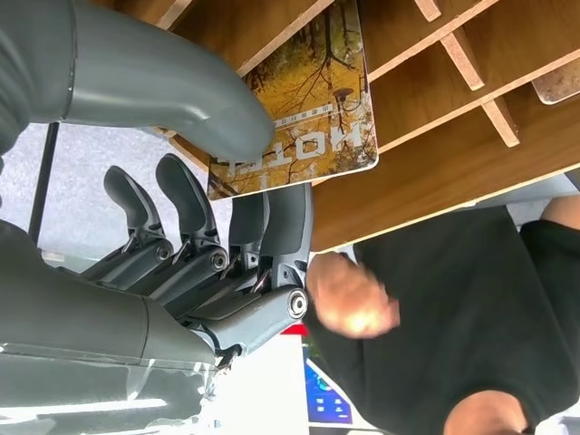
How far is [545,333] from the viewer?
1.693 ft

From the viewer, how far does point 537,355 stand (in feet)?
1.68

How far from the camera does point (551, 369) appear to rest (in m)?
0.51

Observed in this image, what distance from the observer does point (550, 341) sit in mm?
514

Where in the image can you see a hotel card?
(311, 101)

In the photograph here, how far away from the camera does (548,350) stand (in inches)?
20.16
